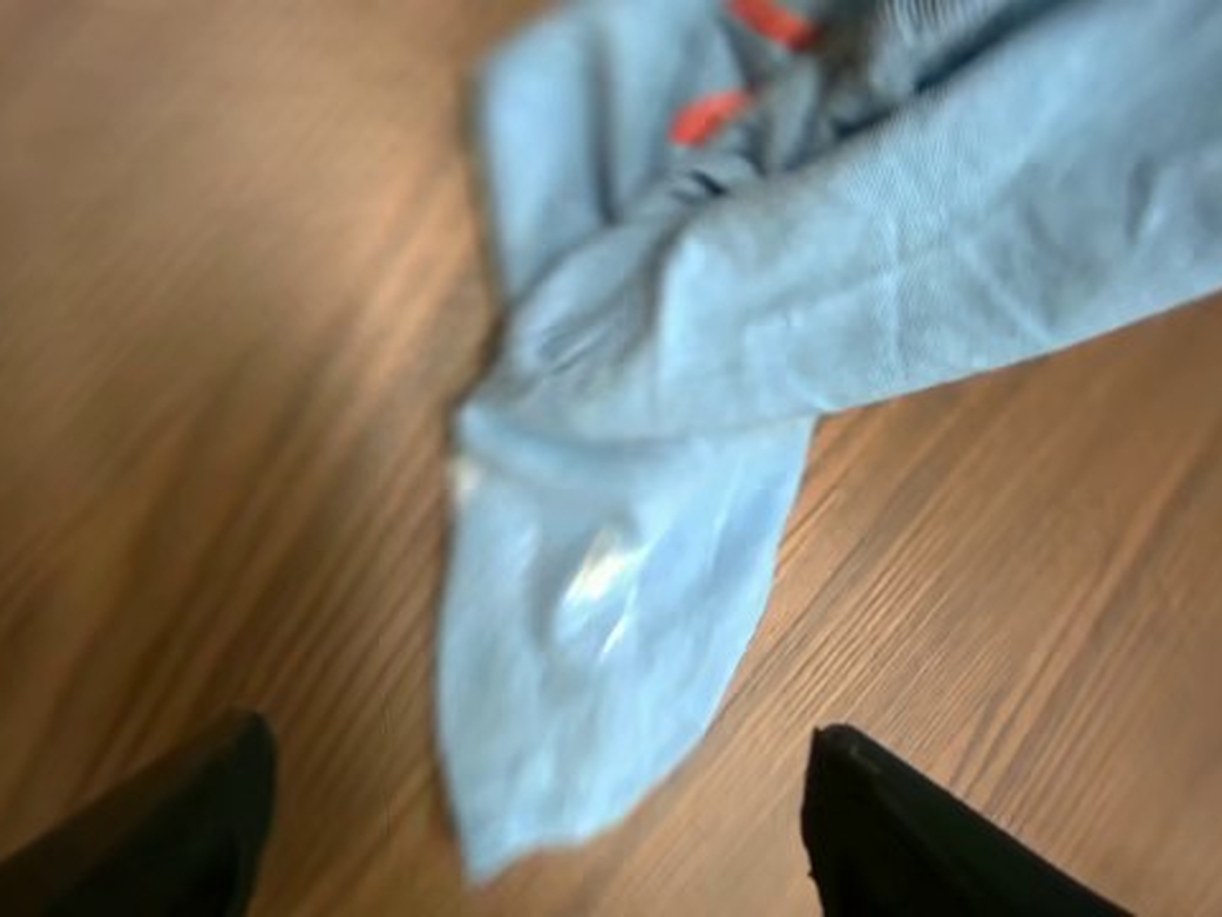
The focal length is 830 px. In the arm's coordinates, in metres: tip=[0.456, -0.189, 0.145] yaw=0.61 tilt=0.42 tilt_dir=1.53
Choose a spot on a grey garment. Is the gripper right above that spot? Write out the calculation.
Grey garment: pixel (996, 177)
Going straight down, the gripper lands at: (404, 511)
Gap right in the picture ≈ 0.123 m
Gap up in the picture ≈ 0.086 m
Picture right, in the arm's axes = (cos(yaw), sin(yaw)) = (cos(0.61), sin(0.61)) = (0.820, 0.573)
Picture up, in the arm's axes = (-sin(yaw), cos(yaw)) = (-0.573, 0.820)
Move = gap right × picture right + gap up × picture up = 0.123 × (0.820, 0.573) + 0.086 × (-0.573, 0.820) = (0.052, 0.141) m
Goal = tip + move = (0.456, -0.189) + (0.052, 0.141) = (0.508, -0.048) m
Length of the move = √(0.052² + 0.141²) = 0.150 m
Lined up (within 0.02 m)? 0.150 ≥ 0.02, so no
